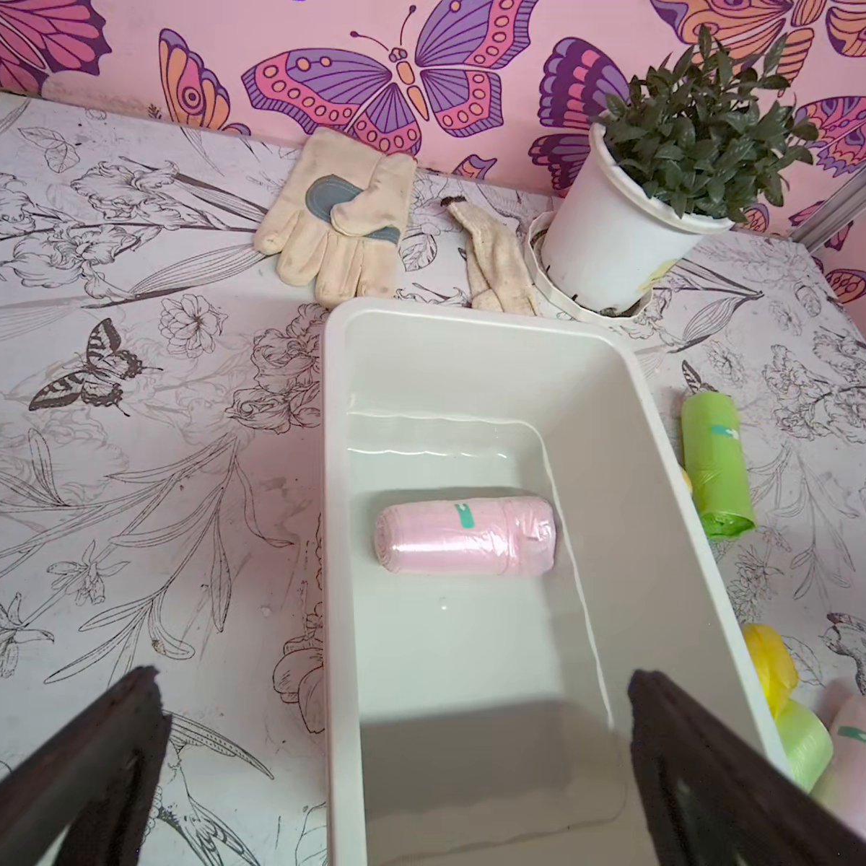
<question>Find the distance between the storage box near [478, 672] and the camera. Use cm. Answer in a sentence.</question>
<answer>Measured from the camera, the storage box near [478, 672] is 35 cm away.</answer>
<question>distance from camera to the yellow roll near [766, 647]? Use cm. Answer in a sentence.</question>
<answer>Measured from the camera, the yellow roll near [766, 647] is 37 cm away.</answer>
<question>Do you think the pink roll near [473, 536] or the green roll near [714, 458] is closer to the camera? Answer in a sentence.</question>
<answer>Measured from the camera, the closer of the pink roll near [473, 536] and the green roll near [714, 458] is the pink roll.</answer>
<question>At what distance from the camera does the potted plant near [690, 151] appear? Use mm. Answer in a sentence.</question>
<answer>The potted plant near [690, 151] has a depth from the camera of 403 mm.</answer>
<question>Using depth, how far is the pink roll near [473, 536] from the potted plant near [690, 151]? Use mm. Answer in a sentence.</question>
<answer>The actual distance between the pink roll near [473, 536] and the potted plant near [690, 151] is close to 349 mm.</answer>
